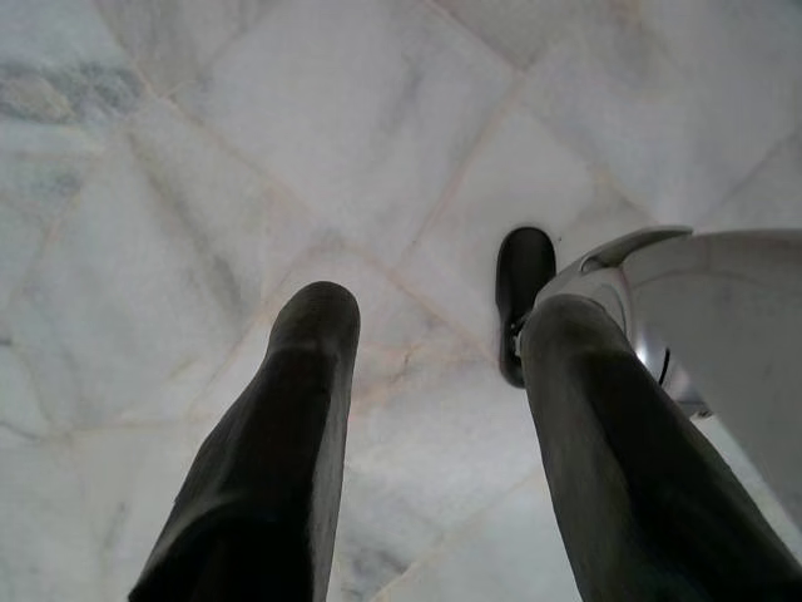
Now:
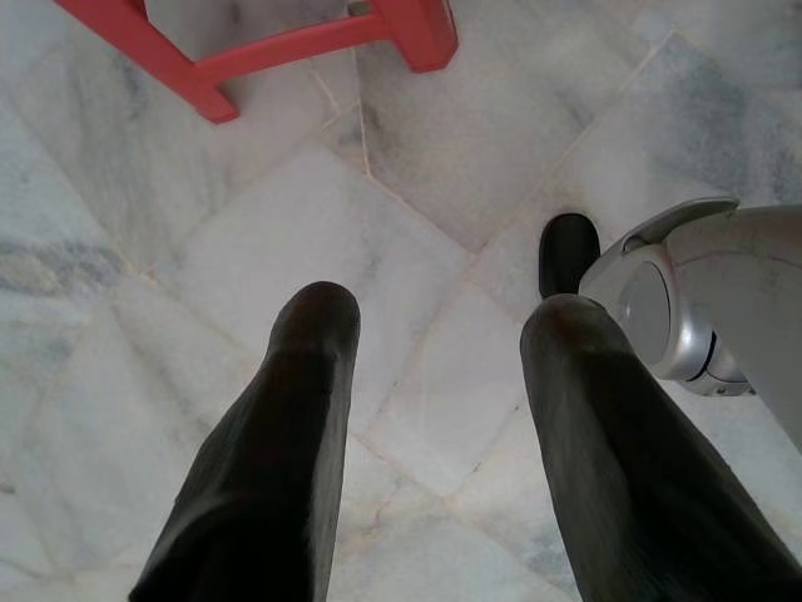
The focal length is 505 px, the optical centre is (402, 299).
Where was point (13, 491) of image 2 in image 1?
[9, 342]
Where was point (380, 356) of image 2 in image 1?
[416, 184]
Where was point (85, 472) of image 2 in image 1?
[90, 320]
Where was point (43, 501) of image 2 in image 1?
[42, 353]
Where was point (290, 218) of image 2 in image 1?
[326, 34]
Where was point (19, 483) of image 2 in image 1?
[17, 334]
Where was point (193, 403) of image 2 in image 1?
[211, 239]
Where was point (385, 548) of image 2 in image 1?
[412, 398]
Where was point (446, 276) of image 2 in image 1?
[491, 96]
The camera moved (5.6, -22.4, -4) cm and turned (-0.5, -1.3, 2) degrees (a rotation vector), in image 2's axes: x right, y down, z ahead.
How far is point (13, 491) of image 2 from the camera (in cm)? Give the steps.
In image 1: (9, 342)
Lens distortion: small
With the camera's turn undone = (9, 342) rotated by (0.5, 1.3, -2) degrees = (29, 350)
Shift in y = 350 − 491 = -141 px
Pixels from centre = 350 − 299 = 51 px
Depth = (focal length × move down − pixels from centre × move ahead) ÷ shift = (505 × (-22.4) − 51 × (-4)) ÷ (-141) = (-11312 − (-204)) ÷ (-141) = -11108 ÷ (-141) = 78.8 cm
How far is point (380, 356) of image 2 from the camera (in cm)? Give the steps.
In image 1: (416, 184)
Lens distortion: small
With the camera's turn undone = (416, 184) rotated by (0.5, 1.3, -2) degrees = (423, 179)
Shift in y = 179 − 356 = -177 px
Pixels from centre = 179 − 299 = -120 px
Depth = (focal length × move down − pixels from centre × move ahead) ÷ shift = (505 × (-22.4) − (-120) × (-4)) ÷ (-177) = (-11312 − 480) ÷ (-177) = -11792 ÷ (-177) = 66.6 cm
